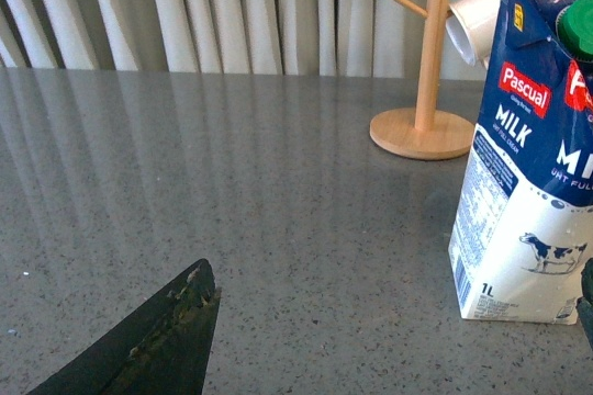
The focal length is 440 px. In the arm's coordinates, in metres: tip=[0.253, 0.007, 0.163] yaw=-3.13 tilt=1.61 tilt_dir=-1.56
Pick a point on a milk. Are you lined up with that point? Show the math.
Milk: pixel (550, 144)
Going straight down, the gripper lands: below the image
Offset right in the image ≈ 0.087 m
Offset up in the image ≈ 0.111 m
Image right, in the arm's axes = (cos(yaw), sin(yaw)) = (cos(-3.13), sin(-3.13)) = (-1.000, -0.012)
Image up, in the arm's axes = (-sin(yaw), cos(yaw)) = (0.012, -1.000)
Move = offset right × image right + offset up × image up = 0.087 × (-1.000, -0.012) + 0.111 × (0.012, -1.000) = (-0.086, -0.112) m
New position = tip + move = (0.253, 0.007) + (-0.086, -0.112) = (0.167, -0.105) m
Length of the move = √((-0.086)² + (-0.112)²) = 0.141 m
Lined up (within 0.02 m)? 0.141 ≥ 0.02, so no
